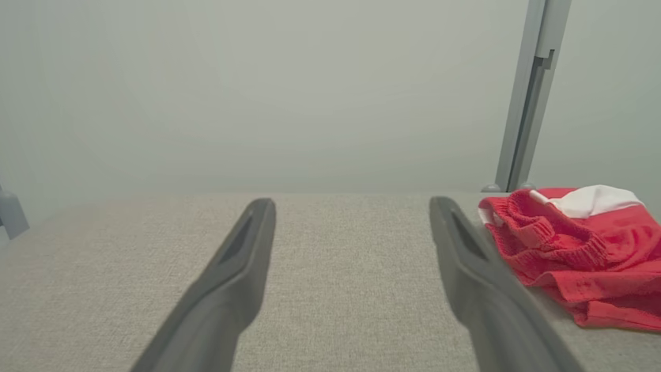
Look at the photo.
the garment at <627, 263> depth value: 255 millimeters.
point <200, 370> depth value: 63 millimeters.
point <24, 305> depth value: 305 millimeters.
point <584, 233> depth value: 265 millimeters.
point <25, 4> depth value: 603 millimeters.
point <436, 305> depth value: 277 millimeters.
